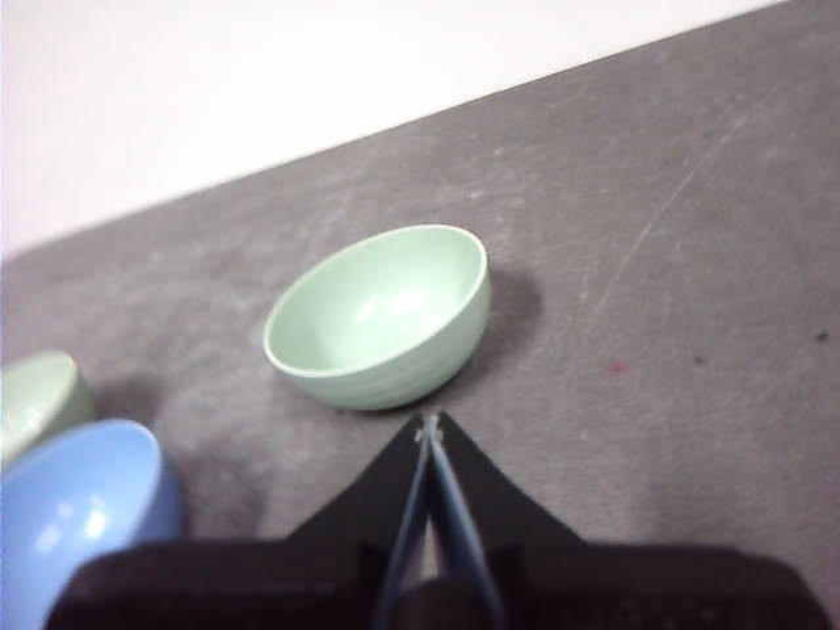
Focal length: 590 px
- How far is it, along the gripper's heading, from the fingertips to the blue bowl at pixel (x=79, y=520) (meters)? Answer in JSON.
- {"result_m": 0.155}
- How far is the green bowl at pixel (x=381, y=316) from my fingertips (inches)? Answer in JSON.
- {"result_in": 10.2}
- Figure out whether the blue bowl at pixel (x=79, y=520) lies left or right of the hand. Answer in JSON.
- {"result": "left"}
